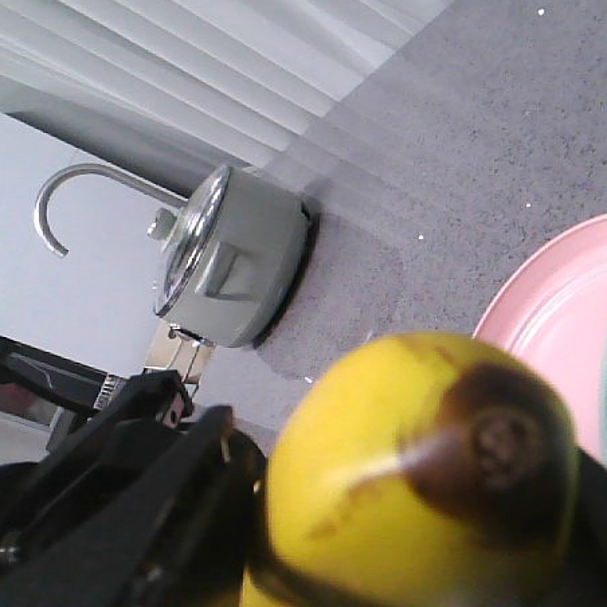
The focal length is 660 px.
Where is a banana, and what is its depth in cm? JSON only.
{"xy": [421, 482], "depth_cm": 7.3}
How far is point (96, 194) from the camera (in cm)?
150.4
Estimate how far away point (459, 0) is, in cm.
80.9
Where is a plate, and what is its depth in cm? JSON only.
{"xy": [549, 317], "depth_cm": 39.7}
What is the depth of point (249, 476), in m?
0.11
